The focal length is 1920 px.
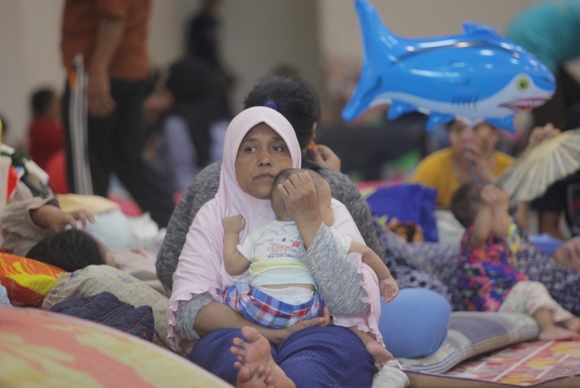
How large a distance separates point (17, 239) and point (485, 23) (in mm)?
9757

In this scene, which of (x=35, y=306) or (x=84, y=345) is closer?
(x=84, y=345)

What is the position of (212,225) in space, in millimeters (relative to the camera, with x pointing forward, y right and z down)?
(4551, -185, 74)

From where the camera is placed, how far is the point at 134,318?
4391mm

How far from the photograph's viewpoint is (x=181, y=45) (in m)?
19.3

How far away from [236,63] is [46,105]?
6.87 meters

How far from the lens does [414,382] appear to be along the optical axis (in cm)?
499

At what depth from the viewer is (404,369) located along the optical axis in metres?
5.06

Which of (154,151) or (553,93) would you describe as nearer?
(553,93)

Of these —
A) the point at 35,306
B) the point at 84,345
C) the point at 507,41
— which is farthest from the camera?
the point at 507,41

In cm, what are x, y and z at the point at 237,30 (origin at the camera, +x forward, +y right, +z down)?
(2006, -54, -171)

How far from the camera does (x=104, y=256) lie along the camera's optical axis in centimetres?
538

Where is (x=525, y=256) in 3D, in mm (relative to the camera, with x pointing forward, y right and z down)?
(6609, 813, 215)

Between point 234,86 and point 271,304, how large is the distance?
50.4ft

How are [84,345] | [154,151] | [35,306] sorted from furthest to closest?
[154,151] → [35,306] → [84,345]

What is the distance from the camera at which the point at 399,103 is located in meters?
5.90

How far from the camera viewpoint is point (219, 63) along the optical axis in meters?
19.2

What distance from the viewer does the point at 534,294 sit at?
6215mm

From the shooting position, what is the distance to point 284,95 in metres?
4.98

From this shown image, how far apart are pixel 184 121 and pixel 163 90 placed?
14.6ft

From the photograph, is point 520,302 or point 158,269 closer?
point 158,269

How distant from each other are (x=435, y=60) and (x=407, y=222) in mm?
1839

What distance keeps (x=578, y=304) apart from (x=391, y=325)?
1.39 m
